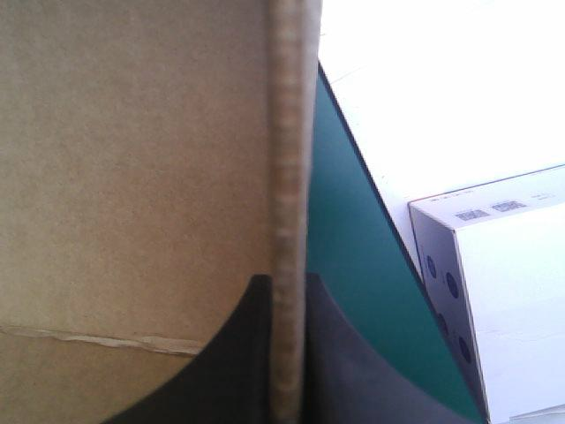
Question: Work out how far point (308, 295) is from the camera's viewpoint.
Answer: 10.4 cm from the camera.

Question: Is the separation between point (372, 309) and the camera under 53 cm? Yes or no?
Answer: Yes.

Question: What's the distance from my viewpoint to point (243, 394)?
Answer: Somewhere near 6.6 cm.

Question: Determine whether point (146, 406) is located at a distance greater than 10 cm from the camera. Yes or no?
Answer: No.

